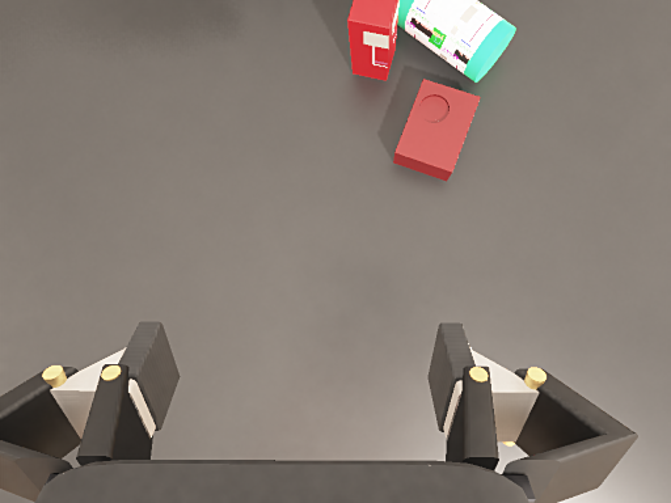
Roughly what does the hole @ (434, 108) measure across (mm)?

31

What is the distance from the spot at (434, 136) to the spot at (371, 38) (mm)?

113

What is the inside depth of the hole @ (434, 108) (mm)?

4

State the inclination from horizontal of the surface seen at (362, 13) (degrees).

0

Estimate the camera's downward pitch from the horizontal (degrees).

82

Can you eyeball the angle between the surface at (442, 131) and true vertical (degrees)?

90

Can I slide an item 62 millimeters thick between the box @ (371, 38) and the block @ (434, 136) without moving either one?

no

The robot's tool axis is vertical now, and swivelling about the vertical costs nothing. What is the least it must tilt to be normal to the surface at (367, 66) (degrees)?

90

